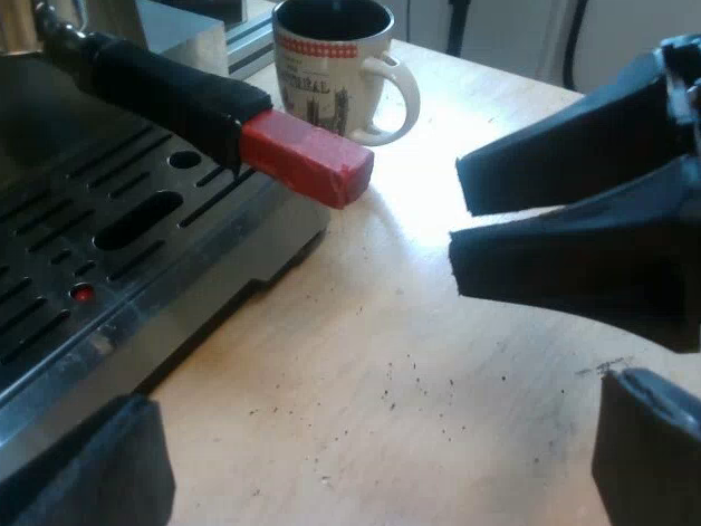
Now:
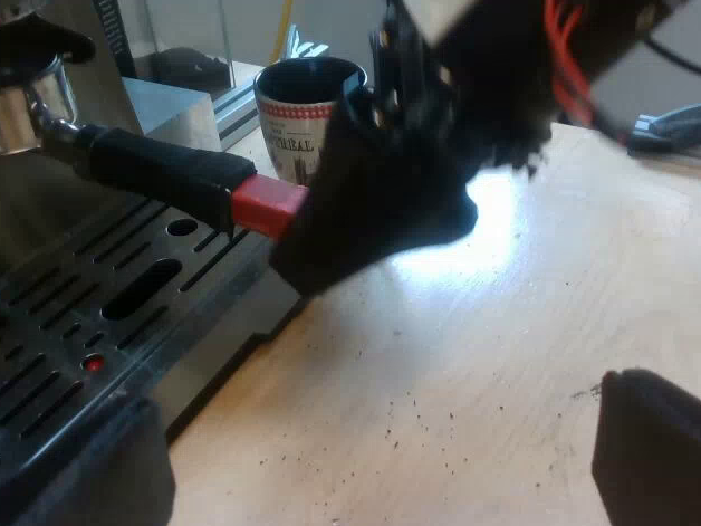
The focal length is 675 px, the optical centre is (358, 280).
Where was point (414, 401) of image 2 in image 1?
[414, 364]
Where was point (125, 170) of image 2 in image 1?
[133, 86]
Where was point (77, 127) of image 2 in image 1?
[84, 35]
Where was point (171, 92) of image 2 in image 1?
[182, 16]
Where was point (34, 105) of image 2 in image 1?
[40, 5]
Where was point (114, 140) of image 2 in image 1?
[121, 52]
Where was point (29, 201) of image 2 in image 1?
[24, 115]
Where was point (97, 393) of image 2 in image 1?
[85, 325]
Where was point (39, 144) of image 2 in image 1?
[40, 49]
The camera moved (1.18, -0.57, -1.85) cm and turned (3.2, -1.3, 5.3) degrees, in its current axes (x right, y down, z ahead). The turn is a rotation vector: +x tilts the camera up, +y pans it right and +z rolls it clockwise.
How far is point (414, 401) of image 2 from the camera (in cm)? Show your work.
In image 1: (414, 364)
Lens distortion: small
Corrected for the turn = (414, 364) rotated by (-3.2, 1.3, -5.3) degrees = (439, 396)
Parallax in x = 439 - 414 = 25 px
Pixels from centre = 439 - 358 = 81 px
Depth = (focal length · move right - pixels from centre · move ahead) / parallax = (675 · 1.18 - 81 · (-1.85)) / 25 = (796.5 - (-149.85)) / 25 = 946.35 / 25 = 37.9 cm
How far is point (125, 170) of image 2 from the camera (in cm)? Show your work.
In image 1: (133, 86)
Lens distortion: small
Corrected for the turn = (133, 86) rotated by (-3.2, 1.3, -5.3) degrees = (138, 148)
Parallax in y = 148 - 170 = -22 px
Pixels from centre = 148 - 280 = -132 px
Depth = (focal length · move down - pixels from centre · move ahead) / parallax = (675 · (-0.57) - (-132) · (-1.85)) / (-22) = (-384.75 - 244.2) / (-22) = -628.95 / (-22) = 28.6 cm
